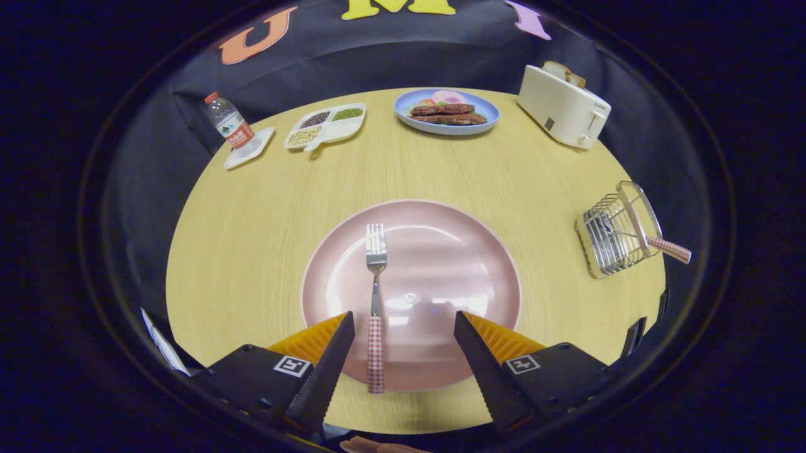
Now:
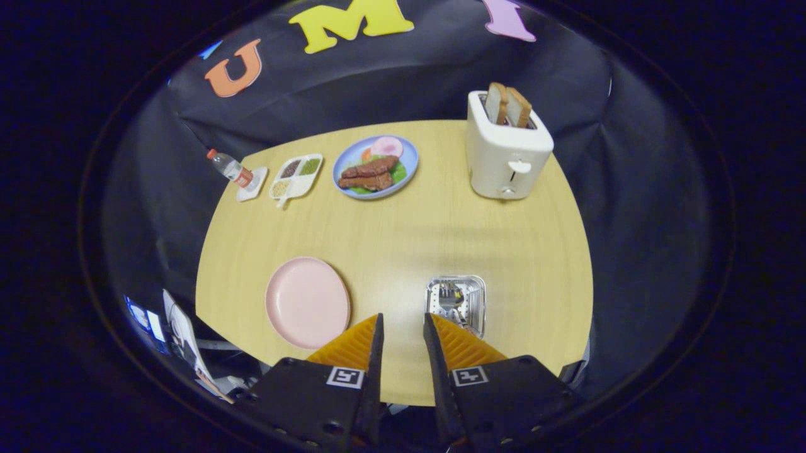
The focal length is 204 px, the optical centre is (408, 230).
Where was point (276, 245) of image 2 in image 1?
[303, 205]
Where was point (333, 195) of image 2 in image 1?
[399, 135]
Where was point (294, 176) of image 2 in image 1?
[325, 122]
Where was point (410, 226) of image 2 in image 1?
[522, 164]
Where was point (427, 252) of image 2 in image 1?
[552, 189]
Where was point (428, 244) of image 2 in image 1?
[548, 181]
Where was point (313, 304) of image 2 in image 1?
[422, 291]
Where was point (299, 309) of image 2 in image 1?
[388, 310]
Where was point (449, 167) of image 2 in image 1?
[519, 120]
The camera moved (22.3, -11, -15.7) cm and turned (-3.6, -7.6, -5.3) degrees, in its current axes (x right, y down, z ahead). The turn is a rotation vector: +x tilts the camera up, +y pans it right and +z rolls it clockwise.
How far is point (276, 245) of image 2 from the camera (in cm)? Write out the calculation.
Same point in image 1: (303, 205)
Lens distortion: too large to triangulate
Depth by eye ≈ 42.7 cm
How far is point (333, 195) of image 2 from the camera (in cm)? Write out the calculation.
Same point in image 1: (399, 135)
Lens distortion: too large to triangulate
Depth by eye ≈ 45.8 cm
